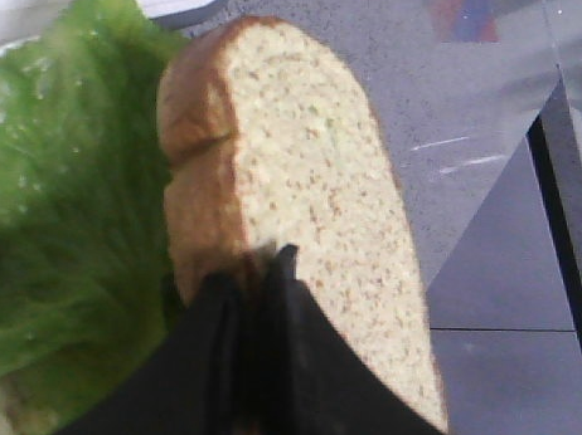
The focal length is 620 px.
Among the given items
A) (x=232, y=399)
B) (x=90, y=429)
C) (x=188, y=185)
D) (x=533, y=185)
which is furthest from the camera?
(x=533, y=185)

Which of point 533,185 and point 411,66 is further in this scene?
point 533,185

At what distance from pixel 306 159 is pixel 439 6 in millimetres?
400

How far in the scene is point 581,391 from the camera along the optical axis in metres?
1.04

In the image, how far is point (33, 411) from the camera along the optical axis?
14.4 cm

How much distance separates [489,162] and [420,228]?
0.18m

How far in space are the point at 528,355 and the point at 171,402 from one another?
107.2 cm

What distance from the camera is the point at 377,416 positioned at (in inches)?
2.96

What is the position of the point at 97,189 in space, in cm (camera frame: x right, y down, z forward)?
(-4.9, -0.7, 15.4)

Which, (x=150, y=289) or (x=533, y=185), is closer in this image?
(x=150, y=289)

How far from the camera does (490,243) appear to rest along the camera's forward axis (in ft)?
3.23

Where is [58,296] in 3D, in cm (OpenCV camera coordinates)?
(-5.5, 1.9, 14.5)

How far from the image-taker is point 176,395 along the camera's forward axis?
3.04 inches

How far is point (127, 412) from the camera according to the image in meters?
0.07

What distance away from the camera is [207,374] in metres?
0.08

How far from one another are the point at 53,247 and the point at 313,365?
0.09 metres

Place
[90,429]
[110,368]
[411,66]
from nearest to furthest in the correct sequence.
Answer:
[90,429] < [110,368] < [411,66]

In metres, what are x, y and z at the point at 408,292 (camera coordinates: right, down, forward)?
(0.033, 0.021, 0.179)

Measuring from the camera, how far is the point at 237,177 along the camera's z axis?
0.407 feet

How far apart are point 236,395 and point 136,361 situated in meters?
0.05

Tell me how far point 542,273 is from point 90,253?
3.057ft

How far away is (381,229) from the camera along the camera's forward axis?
0.17m
